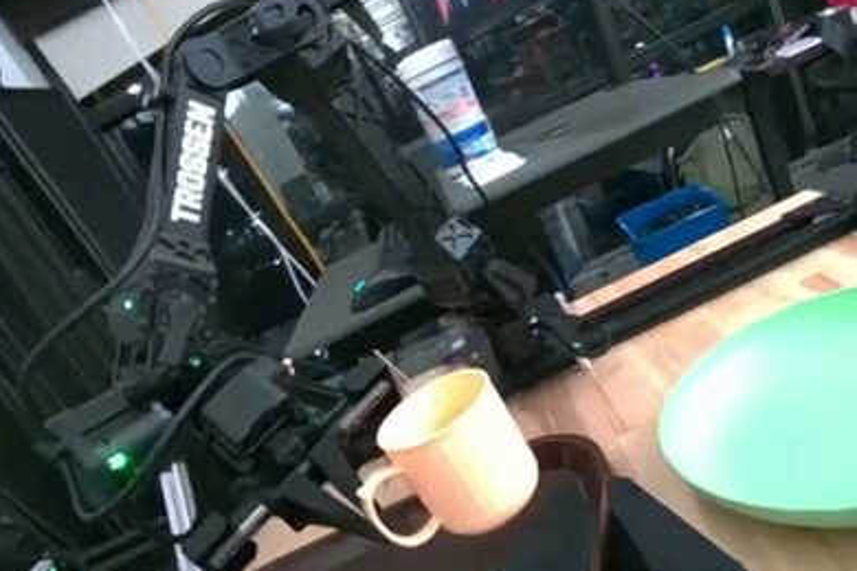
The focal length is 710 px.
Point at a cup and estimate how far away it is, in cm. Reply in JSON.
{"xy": [453, 446], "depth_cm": 46.3}
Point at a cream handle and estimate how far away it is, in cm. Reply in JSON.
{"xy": [385, 473], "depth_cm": 48.1}
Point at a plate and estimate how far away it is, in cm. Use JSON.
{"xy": [836, 413], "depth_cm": 47.2}
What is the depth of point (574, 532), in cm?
8.4
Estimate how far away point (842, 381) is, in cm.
50.0
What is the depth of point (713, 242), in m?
0.827
